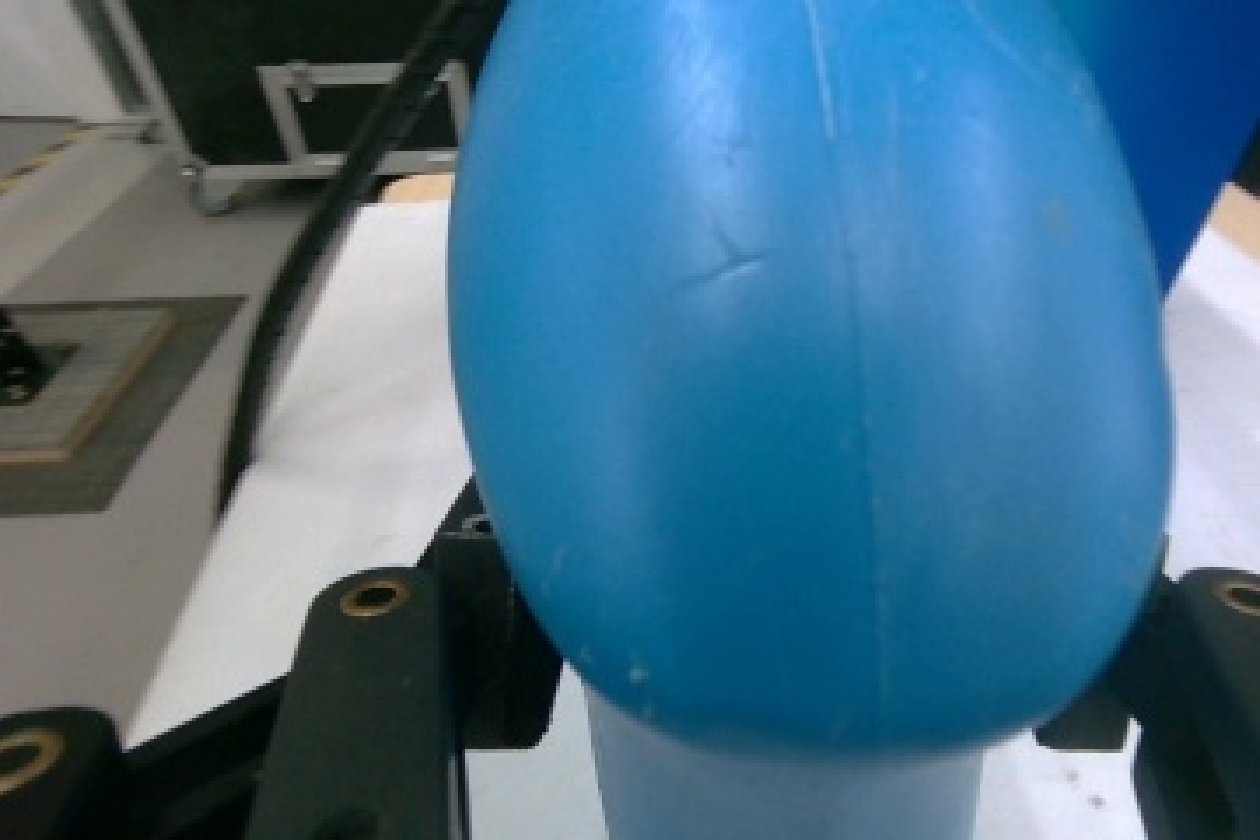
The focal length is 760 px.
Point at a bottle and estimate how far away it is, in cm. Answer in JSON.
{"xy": [810, 323], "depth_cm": 4.9}
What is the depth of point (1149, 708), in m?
0.07
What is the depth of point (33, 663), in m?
0.92
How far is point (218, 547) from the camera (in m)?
0.27
